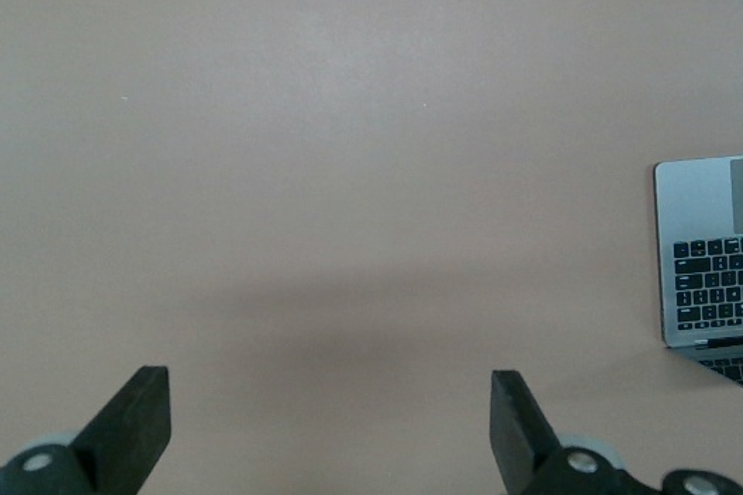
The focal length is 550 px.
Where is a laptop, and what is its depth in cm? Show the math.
Location: (733, 213)
Edges: (733, 157), (733, 380)
Span in pixels = 380 - 157 = 223 px
Real span: about 24.2 cm
Depth = focal length * real span / span in pixels = 550 * 24.2 / 223 = 59.7 cm
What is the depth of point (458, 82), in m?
0.601
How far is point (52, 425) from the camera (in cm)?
61.4
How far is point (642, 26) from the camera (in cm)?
60.1
